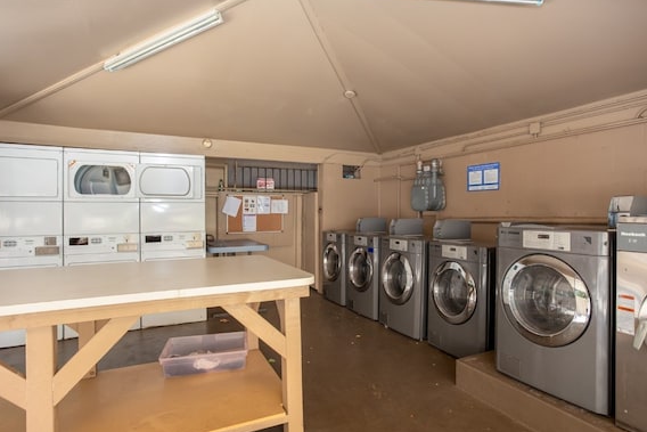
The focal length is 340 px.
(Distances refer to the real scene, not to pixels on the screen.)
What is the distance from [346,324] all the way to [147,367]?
2.14 m

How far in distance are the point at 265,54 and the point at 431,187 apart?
258 cm

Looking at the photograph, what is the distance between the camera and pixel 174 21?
243cm

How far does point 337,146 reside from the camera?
507 centimetres

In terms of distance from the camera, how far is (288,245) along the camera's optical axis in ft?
18.9

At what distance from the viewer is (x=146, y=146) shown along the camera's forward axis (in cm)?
428

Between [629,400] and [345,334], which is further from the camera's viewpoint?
[345,334]

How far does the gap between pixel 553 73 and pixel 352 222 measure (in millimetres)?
3349

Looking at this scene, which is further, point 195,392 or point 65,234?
point 65,234

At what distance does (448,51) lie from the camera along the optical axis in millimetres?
2615

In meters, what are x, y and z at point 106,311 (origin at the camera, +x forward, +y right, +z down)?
(1.49, -0.91, 0.40)

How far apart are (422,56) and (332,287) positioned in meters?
3.23

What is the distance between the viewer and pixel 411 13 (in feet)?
7.50

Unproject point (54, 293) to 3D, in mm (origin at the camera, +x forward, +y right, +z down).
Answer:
(1510, -1148, 331)

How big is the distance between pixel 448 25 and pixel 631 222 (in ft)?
5.47

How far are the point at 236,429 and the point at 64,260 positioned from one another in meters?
2.89

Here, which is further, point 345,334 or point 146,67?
point 345,334

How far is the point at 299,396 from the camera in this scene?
1.89 metres

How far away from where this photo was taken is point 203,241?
4.05 m

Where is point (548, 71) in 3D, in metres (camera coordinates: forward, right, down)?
(2.55, 1.73, -1.11)

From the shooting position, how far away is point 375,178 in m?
5.54

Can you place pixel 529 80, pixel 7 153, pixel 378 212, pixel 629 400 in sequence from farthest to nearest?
pixel 378 212 > pixel 7 153 > pixel 529 80 > pixel 629 400

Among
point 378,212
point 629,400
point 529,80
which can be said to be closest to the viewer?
point 629,400
